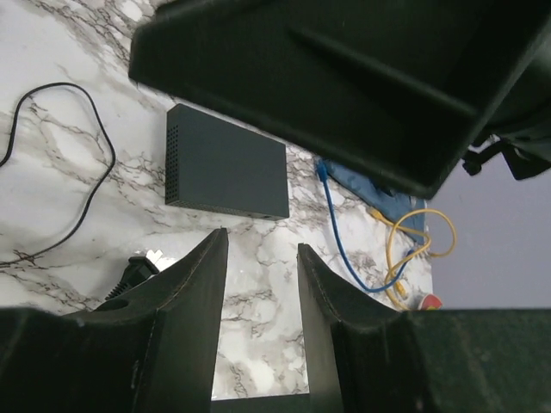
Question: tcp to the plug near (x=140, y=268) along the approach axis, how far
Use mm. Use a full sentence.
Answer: To be level with the plug near (x=140, y=268), the gripper must still advance 58 millimeters.

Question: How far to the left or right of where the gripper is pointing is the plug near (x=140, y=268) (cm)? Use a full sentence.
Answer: The left-right offset of the plug near (x=140, y=268) with respect to the end effector is 10.5 centimeters to the left.

